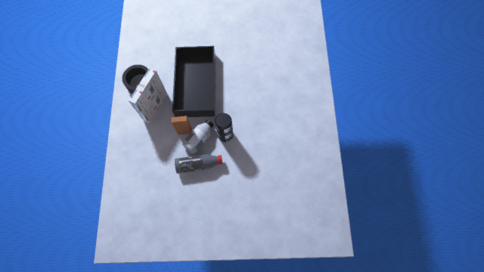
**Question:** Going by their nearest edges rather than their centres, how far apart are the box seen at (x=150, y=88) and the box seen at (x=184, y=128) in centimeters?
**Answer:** 10.3 cm

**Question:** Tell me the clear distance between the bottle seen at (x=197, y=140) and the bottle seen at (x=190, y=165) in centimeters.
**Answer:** 0.8 cm

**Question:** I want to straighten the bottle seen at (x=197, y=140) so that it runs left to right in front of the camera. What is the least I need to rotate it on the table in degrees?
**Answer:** 53°

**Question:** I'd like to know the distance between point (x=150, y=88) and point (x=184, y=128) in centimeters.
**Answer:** 16.5 cm

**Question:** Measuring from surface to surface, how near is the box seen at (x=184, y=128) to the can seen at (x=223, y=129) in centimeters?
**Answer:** 8.8 cm

